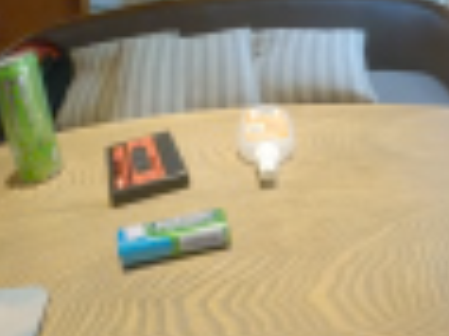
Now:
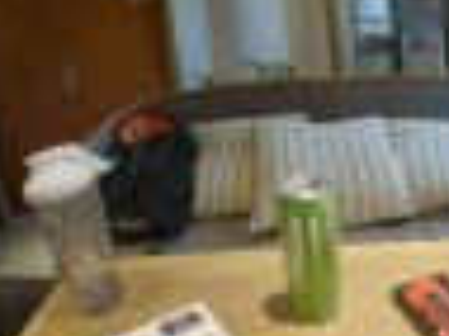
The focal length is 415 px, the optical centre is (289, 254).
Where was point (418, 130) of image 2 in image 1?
[283, 38]
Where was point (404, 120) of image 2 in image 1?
[272, 30]
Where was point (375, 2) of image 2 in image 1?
out of view
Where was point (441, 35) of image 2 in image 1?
out of view
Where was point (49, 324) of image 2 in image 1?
out of view
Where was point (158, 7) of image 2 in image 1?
out of view
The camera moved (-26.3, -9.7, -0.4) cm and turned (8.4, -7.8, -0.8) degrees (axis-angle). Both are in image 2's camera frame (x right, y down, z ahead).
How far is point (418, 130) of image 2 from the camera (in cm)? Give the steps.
Same point in image 1: (283, 38)
Lens distortion: too large to triangulate
Depth by eye: about 127.3 cm
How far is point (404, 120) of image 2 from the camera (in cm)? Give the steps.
Same point in image 1: (272, 30)
Lens distortion: too large to triangulate
Depth by eye: about 132.6 cm
